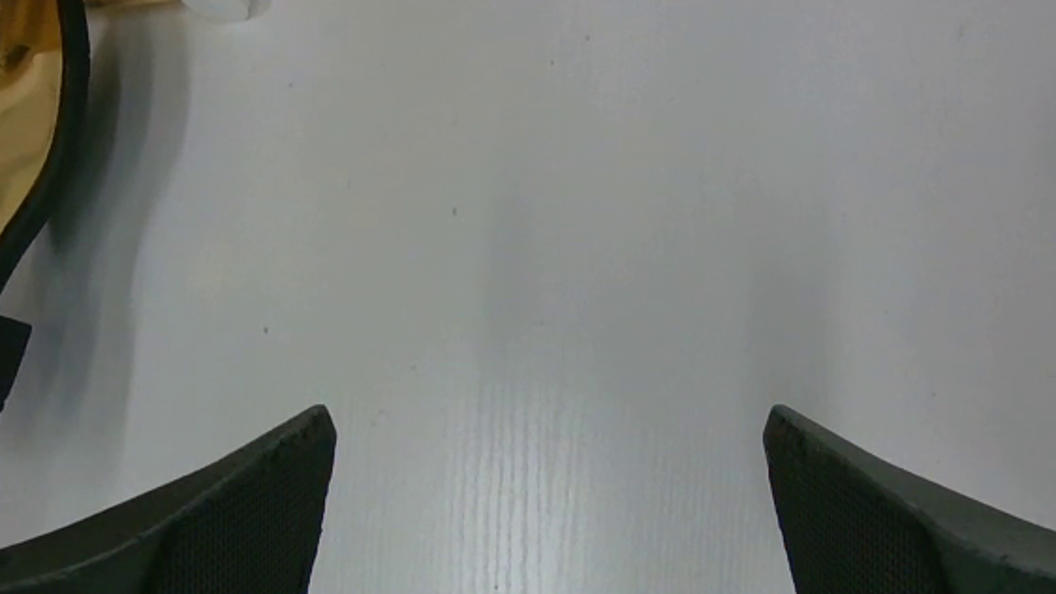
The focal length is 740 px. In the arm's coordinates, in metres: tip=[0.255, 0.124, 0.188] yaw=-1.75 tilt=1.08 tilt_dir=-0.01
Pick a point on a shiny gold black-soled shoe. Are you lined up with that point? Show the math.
Shiny gold black-soled shoe: at (21, 111)
Where the gripper would land, going straight down: (671, 443)
Gap right in the picture ≈ -0.328 m
Gap up in the picture ≈ 0.175 m
Picture right, in the arm's axes = (cos(yaw), sin(yaw)) = (cos(-1.75), sin(-1.75)) = (-0.178, -0.984)
Picture up, in the arm's axes = (-sin(yaw), cos(yaw)) = (0.984, -0.178)
Move = gap right × picture right + gap up × picture up = -0.328 × (-0.178, -0.984) + 0.175 × (0.984, -0.178) = (0.231, 0.292) m
Target = tip + move = (0.255, 0.124) + (0.231, 0.292) = (0.486, 0.416) m
Length of the move = √(0.231² + 0.292²) = 0.372 m
Lined up (within 0.02 m)? 0.372 ≥ 0.02, so no
